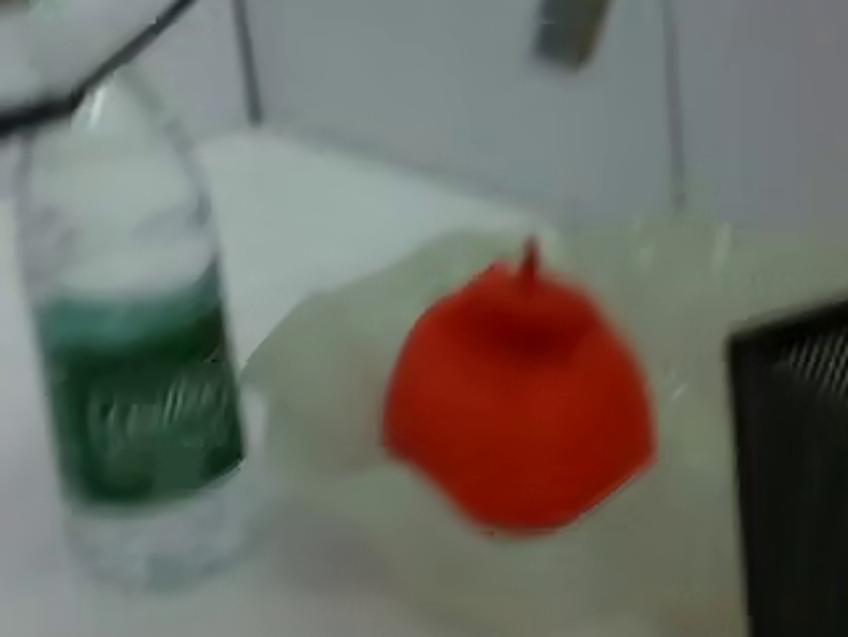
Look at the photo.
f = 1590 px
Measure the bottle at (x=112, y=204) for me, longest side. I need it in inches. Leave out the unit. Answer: 6.0
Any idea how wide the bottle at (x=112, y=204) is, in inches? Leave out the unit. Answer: 2.1
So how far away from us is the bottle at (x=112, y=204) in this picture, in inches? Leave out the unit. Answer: 18.4
